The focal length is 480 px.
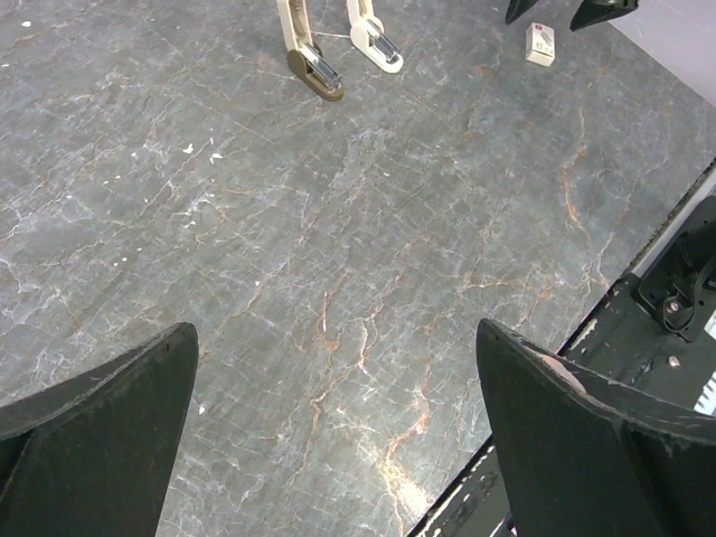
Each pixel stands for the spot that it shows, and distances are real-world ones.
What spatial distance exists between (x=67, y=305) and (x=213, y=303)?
10.3 cm

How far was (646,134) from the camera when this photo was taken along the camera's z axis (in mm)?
593

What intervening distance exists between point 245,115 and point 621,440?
444 millimetres

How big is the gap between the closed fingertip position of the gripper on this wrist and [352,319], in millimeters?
245

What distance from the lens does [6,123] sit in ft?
1.280

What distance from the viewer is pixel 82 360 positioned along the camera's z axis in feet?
1.078

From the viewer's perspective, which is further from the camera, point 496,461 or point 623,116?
point 623,116

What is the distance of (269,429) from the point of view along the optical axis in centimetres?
34.1

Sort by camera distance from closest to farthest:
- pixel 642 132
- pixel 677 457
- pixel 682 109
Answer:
pixel 677 457, pixel 642 132, pixel 682 109

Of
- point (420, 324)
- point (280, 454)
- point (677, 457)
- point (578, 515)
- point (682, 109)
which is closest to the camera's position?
point (677, 457)

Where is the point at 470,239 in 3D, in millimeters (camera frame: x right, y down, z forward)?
(105, -27, 458)

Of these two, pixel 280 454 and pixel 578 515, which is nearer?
pixel 578 515

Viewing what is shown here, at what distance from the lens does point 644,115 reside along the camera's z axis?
60.8 cm

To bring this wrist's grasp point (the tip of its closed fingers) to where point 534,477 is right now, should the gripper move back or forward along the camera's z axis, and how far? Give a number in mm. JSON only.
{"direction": "back", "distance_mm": 44}

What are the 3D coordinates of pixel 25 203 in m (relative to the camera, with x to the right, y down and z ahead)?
(-0.260, -0.051, 0.366)

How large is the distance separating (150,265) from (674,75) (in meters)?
0.708

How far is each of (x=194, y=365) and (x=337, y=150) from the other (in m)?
0.352

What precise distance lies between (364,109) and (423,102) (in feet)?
0.231

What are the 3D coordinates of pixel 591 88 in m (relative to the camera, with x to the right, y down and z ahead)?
(0.288, -0.222, 0.606)

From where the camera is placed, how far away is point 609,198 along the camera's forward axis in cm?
52.8

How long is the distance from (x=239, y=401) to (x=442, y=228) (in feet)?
0.780

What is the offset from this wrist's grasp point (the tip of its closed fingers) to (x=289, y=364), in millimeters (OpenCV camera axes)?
(-45, 53, 216)

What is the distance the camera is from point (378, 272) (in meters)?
0.418

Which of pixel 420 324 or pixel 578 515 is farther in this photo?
pixel 420 324

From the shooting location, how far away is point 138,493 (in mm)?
103

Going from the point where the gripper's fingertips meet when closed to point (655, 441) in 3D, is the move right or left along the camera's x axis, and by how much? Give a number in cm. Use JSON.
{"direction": "right", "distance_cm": 4.7}

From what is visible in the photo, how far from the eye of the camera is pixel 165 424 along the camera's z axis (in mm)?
118
